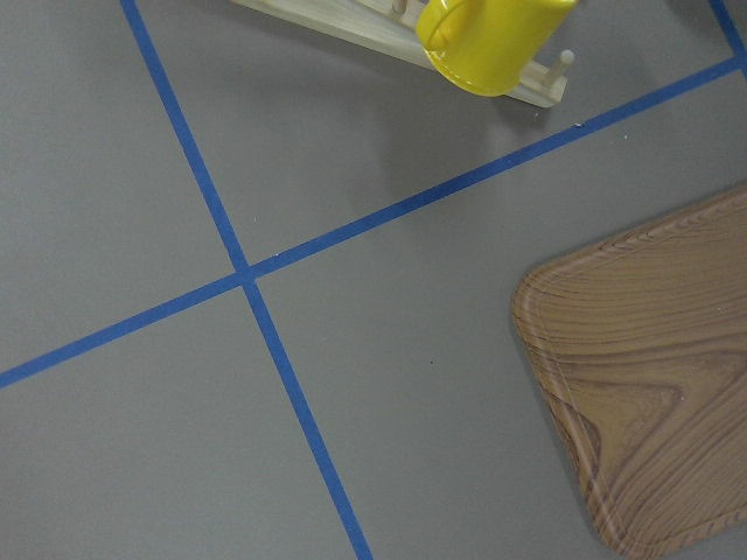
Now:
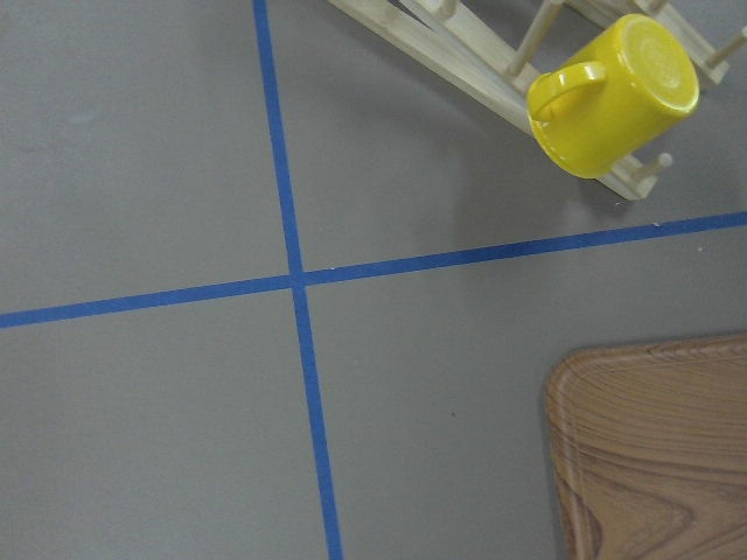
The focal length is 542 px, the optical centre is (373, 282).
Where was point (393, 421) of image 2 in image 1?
[377, 385]
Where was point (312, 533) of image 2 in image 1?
[329, 514]
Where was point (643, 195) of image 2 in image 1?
[558, 99]
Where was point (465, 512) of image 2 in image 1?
[469, 451]
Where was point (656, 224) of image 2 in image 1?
[578, 124]
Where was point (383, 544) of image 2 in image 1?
[400, 503]
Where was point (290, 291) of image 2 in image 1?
[240, 288]
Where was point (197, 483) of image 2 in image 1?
[204, 499]
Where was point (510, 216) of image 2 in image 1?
[436, 155]
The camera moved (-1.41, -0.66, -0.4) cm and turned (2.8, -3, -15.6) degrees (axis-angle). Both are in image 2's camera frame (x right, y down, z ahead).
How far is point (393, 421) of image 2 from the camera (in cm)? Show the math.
Match in image 1: (377, 385)
Lens distortion: small
With the camera's turn undone = (377, 385) rotated by (-2.8, 3, 15.6) degrees = (373, 414)
Shift in x = 373 - 393 = -20 px
Pixels from centre = 373 - 373 = 0 px
Depth = (focal length · move right - pixels from centre · move ahead) / shift = (542 · (-1.41) - 0 · (-0.4)) / (-20) = (-764.22 - 0) / (-20) = -764.22 / (-20) = 38.2 cm
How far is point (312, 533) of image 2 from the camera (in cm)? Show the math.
Match in image 1: (329, 514)
Lens distortion: small
With the camera's turn undone = (329, 514) rotated by (-2.8, 3, 15.6) degrees = (291, 527)
Shift in x = 291 - 312 = -21 px
Pixels from centre = 291 - 373 = -82 px
Depth = (focal length · move right - pixels from centre · move ahead) / shift = (542 · (-1.41) - (-82) · (-0.4)) / (-21) = (-764.22 - 32.8) / (-21) = -797.02 / (-21) = 38.0 cm
